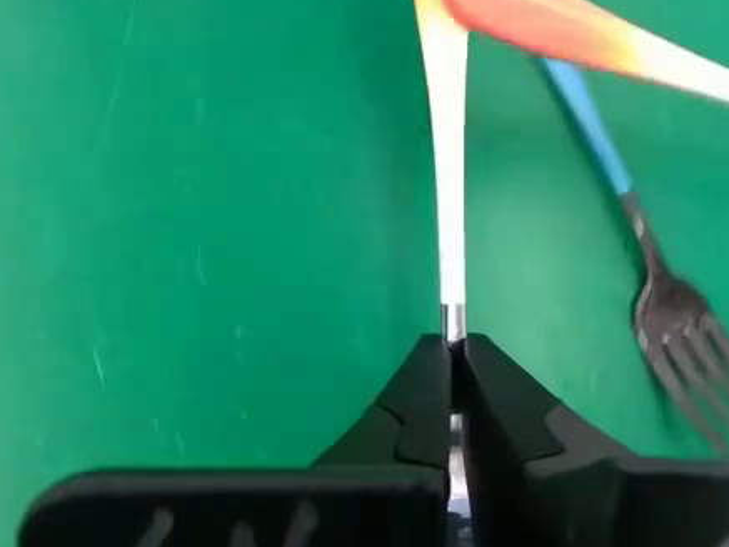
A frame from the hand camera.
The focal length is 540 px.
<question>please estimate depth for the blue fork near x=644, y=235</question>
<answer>Approx. 0.148 m</answer>
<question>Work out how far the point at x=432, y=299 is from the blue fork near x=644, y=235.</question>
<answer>Approx. 0.062 m</answer>
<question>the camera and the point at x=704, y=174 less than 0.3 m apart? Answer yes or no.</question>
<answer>Yes</answer>
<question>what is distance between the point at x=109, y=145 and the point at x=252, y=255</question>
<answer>Approx. 0.057 m</answer>
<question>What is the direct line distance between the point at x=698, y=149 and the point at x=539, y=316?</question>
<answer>Approx. 0.070 m</answer>
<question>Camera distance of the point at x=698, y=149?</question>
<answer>Approx. 0.153 m</answer>
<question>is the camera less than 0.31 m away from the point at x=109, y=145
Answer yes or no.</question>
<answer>Yes</answer>
